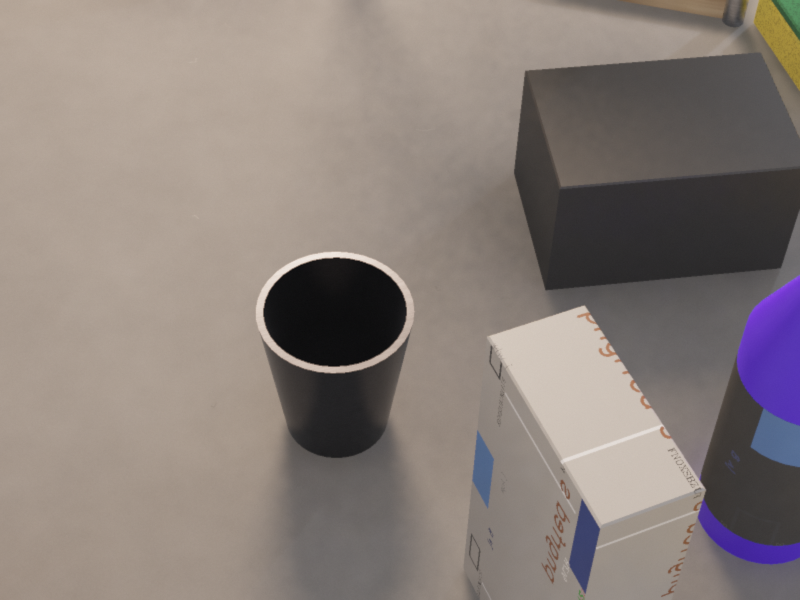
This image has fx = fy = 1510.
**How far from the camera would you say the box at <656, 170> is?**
Approx. 27.6 inches.

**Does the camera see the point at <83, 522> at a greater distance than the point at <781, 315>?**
Yes.

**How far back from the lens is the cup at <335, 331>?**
Approx. 27.1 inches.

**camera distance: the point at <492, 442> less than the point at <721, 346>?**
Yes.

